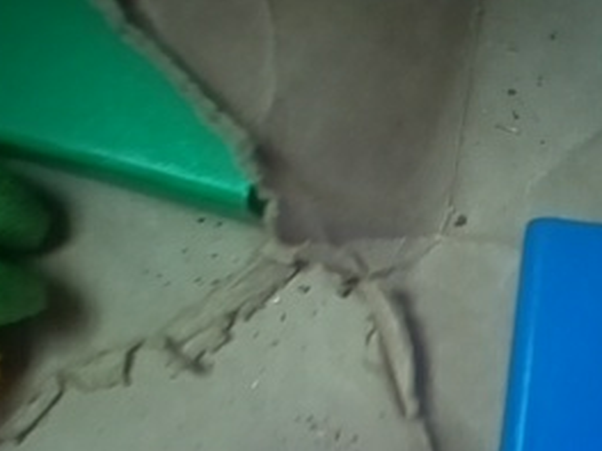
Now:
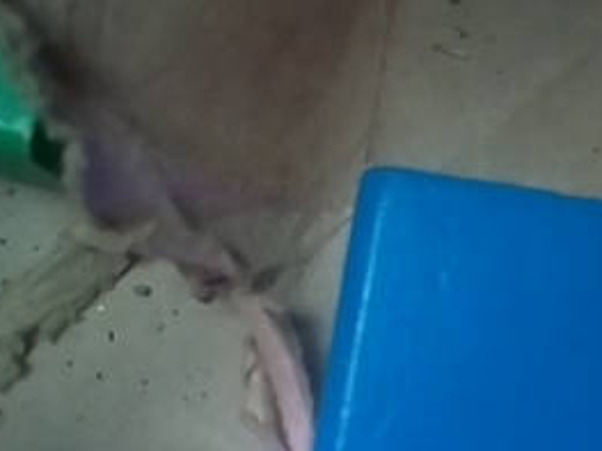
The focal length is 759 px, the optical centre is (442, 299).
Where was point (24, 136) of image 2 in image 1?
[242, 195]
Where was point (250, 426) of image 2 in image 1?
[370, 370]
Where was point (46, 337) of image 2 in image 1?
[242, 317]
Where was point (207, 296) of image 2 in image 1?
[345, 292]
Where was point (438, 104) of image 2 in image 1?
[498, 165]
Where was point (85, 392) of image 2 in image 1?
[267, 353]
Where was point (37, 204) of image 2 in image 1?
[236, 232]
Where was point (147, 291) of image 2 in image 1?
[307, 289]
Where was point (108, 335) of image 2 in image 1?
[281, 317]
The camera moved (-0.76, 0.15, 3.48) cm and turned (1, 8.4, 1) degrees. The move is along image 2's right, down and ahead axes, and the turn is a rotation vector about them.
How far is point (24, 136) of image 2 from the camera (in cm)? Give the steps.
In image 1: (242, 195)
Lens distortion: too large to triangulate
Estimated depth ≈ 5.5 cm
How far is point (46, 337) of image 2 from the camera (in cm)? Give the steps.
In image 1: (242, 317)
Lens distortion: too large to triangulate
Estimated depth ≈ 6.8 cm
